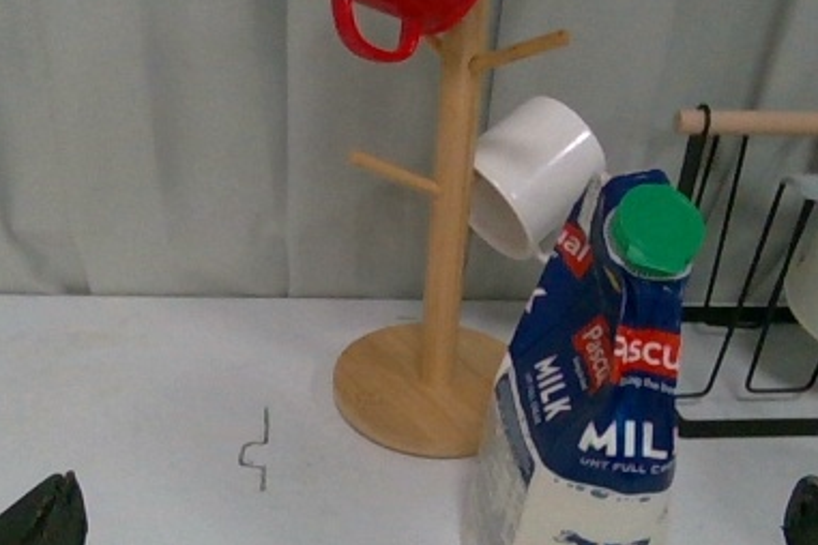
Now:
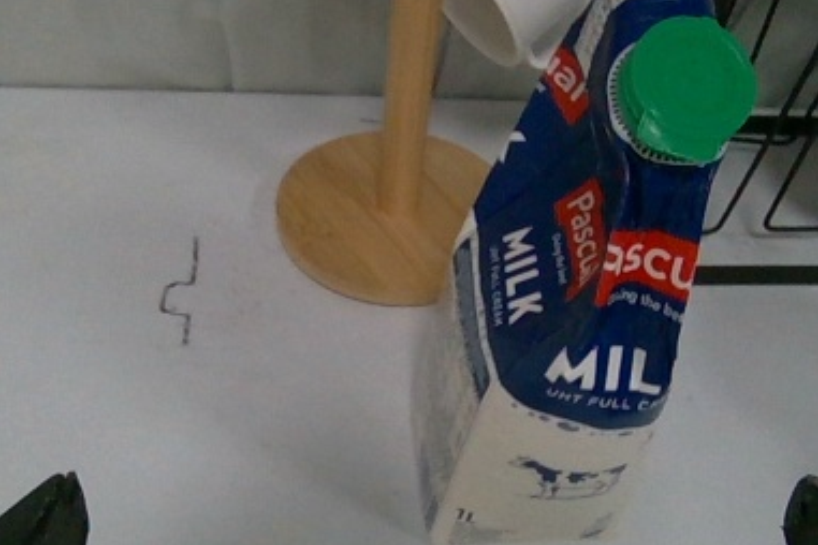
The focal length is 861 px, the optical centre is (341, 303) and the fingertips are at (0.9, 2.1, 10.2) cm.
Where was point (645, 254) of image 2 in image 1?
[643, 347]
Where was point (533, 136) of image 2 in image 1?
[552, 289]
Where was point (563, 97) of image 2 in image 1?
[572, 259]
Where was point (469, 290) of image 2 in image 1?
[510, 407]
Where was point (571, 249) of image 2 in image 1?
[588, 365]
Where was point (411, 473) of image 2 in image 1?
out of view
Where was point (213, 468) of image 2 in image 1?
out of view
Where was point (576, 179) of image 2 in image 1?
[587, 316]
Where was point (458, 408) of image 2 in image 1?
[508, 503]
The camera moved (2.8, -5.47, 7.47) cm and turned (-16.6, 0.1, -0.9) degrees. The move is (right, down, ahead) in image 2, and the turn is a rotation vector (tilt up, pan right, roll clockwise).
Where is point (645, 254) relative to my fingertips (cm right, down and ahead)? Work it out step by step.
Same point in image 1: (643, 347)
Lens distortion: small
With the camera's turn undone = (643, 347) rotated by (16.6, -0.1, 0.9) degrees = (651, 99)
Shift in y = 99 - 254 = -155 px
Pixels from centre = 99 - 303 = -204 px
Depth = (focal length * move down - pixels from centre * move ahead) / shift = (861 * (-5.47) - (-204) * 7.47) / (-155) = (-4709.67 - (-1523.88)) / (-155) = -3185.79 / (-155) = 20.6 cm
Right of the camera = (x - centre x) * depth / focal length = (645 - 341) * 20.6 / 861 = 7.3 cm
Down from the camera = (y - centre y) * depth / focal length = (254 - 303) * 20.6 / 861 = -1.2 cm
Offset = (right, down, depth) - fingertips = (7.3, -1.2, 20.6) - (0.9, 2.1, 10.2) = (6.4, -3.3, 10.4) cm
Between the fingers? no
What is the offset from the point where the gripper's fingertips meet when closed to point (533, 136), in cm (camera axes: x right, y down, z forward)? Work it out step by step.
Same point in image 1: (552, 289)
Lens distortion: small
With the camera's turn undone = (552, 289) rotated by (16.6, -0.1, 0.9) degrees = (563, 35)
Shift in y = 35 - 136 = -101 px
Pixels from centre = 35 - 303 = -268 px
Depth = (focal length * move down - pixels from centre * move ahead) / shift = (861 * (-5.47) - (-268) * 7.47) / (-101) = (-4709.67 - (-2001.96)) / (-101) = -2707.71 / (-101) = 26.8 cm
Right of the camera = (x - centre x) * depth / focal length = (533 - 341) * 26.8 / 861 = 6.0 cm
Down from the camera = (y - centre y) * depth / focal length = (136 - 303) * 26.8 / 861 = -5.2 cm
Offset = (right, down, depth) - fingertips = (6.0, -5.2, 26.8) - (0.9, 2.1, 10.2) = (5.1, -7.3, 16.6) cm
Between the fingers? no
